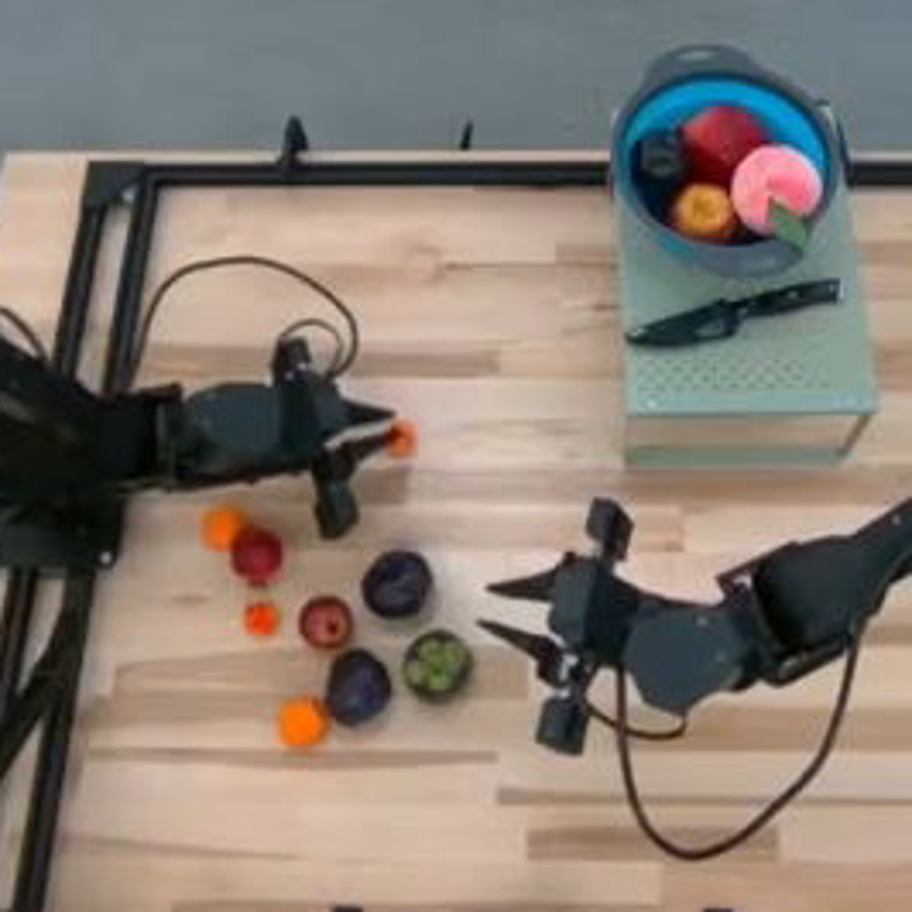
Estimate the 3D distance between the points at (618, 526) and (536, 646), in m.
0.10
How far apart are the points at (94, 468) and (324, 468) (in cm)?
19.4
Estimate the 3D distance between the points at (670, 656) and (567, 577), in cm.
9.8
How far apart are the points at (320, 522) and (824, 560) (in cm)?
44.0
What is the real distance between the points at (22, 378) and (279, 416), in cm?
22.6
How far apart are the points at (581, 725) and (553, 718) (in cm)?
2.6
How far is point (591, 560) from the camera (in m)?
0.80
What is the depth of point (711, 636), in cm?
67.3
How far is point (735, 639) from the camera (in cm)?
66.8
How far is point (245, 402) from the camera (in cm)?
85.8
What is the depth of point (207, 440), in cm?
84.0
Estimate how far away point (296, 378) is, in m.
0.92
